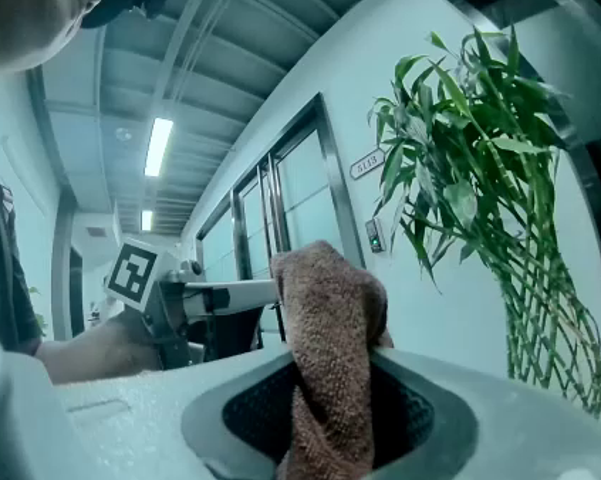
lens-to-point at (x=483, y=172) distance:
0.4 m
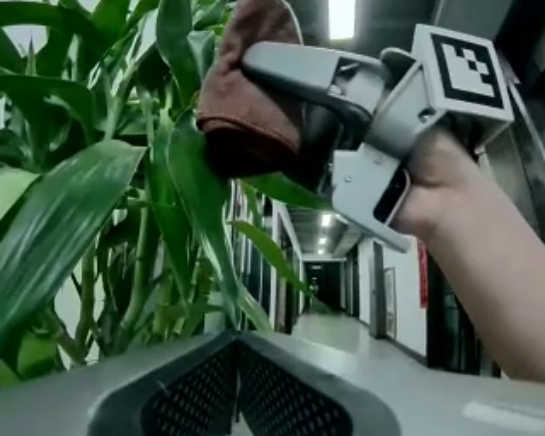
lens-to-cloth seen at (x=246, y=92) distance:
0.2 m
